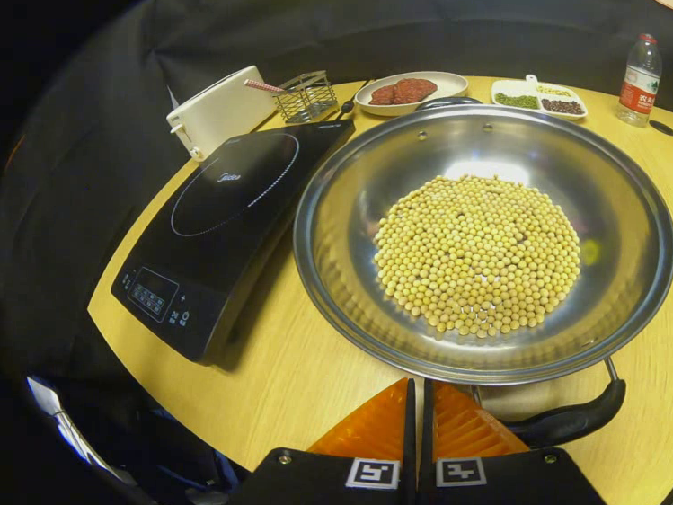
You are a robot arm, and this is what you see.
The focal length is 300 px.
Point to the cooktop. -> (234, 202)
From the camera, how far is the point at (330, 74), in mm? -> 636
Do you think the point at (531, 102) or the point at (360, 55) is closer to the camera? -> point at (531, 102)
